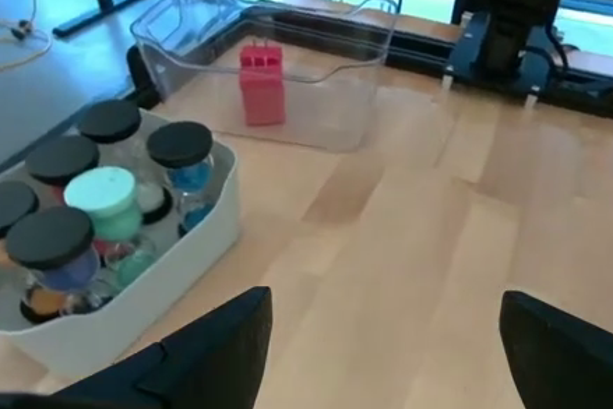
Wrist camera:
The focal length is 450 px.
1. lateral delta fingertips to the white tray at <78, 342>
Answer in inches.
6.8 in to the left.
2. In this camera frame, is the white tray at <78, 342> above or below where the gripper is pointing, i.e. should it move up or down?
Down.
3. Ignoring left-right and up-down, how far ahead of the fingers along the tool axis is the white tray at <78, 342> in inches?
About 5.5 in.
